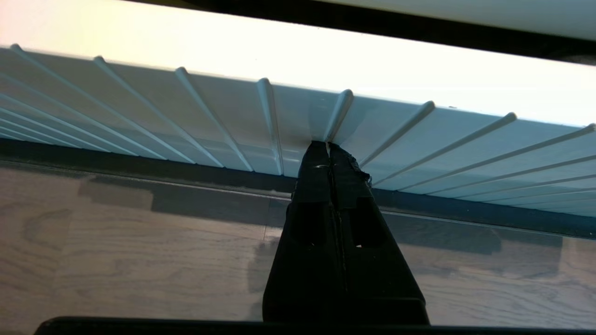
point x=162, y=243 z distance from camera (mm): 480
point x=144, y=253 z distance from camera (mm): 477
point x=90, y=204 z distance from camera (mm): 488
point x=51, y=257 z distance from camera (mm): 473
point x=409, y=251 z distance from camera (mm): 486
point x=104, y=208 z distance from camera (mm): 488
